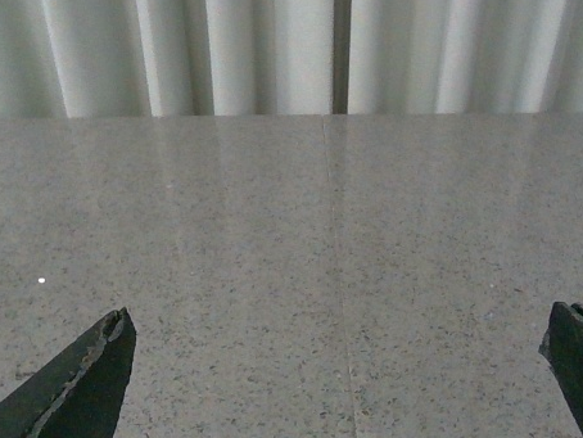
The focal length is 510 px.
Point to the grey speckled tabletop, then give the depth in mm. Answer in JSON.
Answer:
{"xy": [321, 229], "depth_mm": 426}

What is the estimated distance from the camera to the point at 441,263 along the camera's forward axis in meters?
0.388

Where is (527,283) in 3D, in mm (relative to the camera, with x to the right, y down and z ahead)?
(169, 46, 368)

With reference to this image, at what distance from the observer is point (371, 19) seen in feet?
1.992

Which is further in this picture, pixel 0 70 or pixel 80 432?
pixel 0 70

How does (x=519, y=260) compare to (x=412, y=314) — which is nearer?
(x=412, y=314)

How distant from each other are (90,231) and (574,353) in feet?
1.292

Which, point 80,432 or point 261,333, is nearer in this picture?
point 80,432

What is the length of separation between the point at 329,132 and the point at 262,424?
39.8cm

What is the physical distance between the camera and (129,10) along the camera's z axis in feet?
2.078

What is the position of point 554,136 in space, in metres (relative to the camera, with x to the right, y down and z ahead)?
(0.307, -0.096, 0.598)

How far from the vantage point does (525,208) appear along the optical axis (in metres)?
0.457

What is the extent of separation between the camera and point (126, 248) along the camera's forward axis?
401 mm

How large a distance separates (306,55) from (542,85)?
30.4 centimetres

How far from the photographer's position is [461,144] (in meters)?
0.575

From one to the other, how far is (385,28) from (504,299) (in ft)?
1.286

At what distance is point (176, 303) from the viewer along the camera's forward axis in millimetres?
347

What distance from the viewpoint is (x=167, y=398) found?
0.923 ft
